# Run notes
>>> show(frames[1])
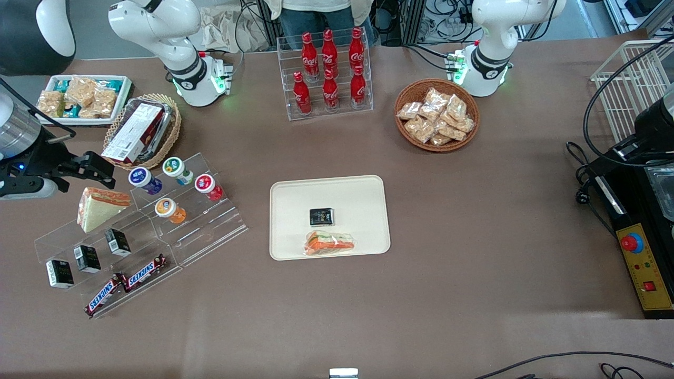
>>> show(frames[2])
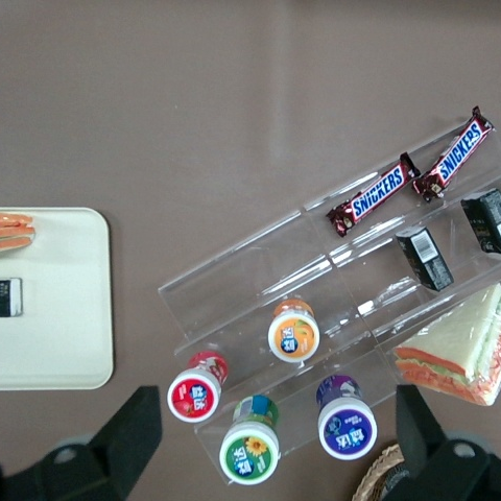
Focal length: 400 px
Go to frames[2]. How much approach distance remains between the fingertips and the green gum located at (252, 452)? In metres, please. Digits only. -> 0.201
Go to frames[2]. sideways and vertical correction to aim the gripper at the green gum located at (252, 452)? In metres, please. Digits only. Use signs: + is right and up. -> (-0.043, -0.163)
